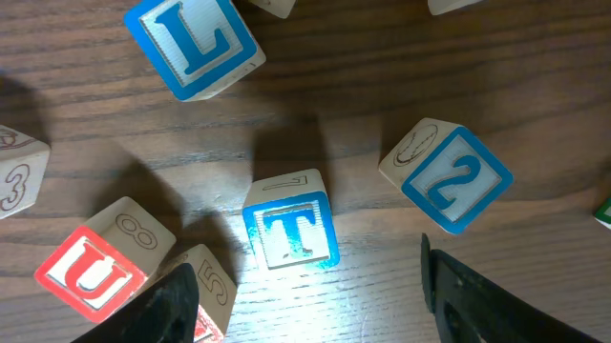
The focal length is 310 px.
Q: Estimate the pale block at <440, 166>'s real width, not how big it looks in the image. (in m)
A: 0.040 meters
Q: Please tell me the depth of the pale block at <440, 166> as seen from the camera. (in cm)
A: 10.5 centimeters
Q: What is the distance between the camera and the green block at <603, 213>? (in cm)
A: 14.0 centimeters
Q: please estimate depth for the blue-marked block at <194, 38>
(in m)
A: 0.093 meters
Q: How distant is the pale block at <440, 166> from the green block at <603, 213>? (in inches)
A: 3.9 inches
